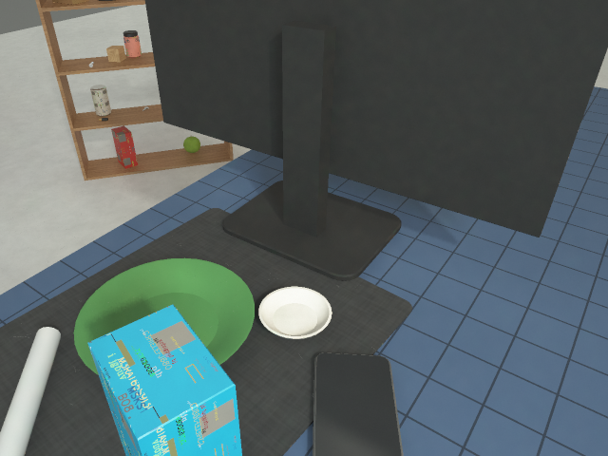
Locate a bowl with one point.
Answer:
[294,313]

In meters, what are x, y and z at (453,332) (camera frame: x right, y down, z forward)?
(0.164, 0.116, 0.556)

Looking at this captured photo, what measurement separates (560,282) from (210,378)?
0.496 metres

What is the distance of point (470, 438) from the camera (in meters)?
0.451

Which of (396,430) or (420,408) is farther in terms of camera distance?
(420,408)

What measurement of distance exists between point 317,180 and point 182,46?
0.275 meters

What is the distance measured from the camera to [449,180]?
559mm

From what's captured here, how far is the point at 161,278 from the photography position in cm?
59.6

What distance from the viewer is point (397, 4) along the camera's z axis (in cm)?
49.7

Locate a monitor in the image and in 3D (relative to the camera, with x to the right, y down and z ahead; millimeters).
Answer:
(383, 107), at (88, -135, 559)

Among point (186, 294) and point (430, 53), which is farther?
point (186, 294)

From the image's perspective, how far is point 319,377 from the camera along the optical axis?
0.487m

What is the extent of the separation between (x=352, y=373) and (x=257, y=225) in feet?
0.914

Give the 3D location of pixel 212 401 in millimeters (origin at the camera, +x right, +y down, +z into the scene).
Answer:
(-56, 106, 297)

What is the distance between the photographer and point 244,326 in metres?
0.523

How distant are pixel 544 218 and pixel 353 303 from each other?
22.1 cm

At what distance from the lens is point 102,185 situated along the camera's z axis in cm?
209.5

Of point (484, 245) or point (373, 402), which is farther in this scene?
point (484, 245)

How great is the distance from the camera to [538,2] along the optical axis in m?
0.434
